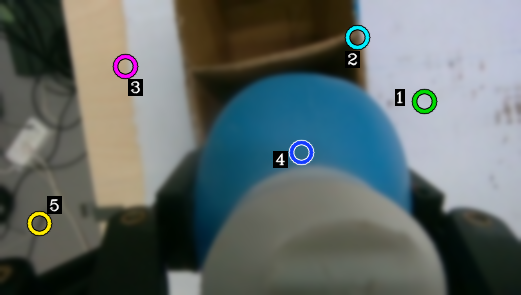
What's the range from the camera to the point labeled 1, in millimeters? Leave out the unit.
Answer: 298
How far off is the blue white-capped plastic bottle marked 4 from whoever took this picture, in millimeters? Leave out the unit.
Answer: 81
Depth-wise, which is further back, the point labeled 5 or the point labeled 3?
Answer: point labeled 5
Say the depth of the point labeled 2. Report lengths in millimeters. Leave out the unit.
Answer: 142
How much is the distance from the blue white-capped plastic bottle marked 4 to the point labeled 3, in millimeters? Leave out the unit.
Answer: 335
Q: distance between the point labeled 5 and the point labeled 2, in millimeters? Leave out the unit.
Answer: 1454
